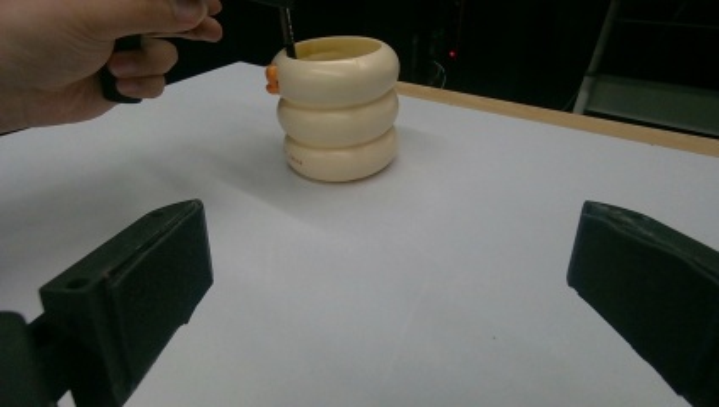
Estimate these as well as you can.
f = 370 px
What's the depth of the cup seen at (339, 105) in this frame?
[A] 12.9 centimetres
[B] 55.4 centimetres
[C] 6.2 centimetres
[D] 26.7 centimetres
D

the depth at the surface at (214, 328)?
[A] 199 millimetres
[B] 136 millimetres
A

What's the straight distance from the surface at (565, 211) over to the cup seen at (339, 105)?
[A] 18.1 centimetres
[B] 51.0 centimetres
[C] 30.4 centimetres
A

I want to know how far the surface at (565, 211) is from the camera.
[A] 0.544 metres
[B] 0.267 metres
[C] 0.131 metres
B

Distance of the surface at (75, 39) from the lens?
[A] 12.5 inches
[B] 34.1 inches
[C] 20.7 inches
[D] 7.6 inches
D

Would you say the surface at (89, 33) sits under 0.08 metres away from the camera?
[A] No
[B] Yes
A

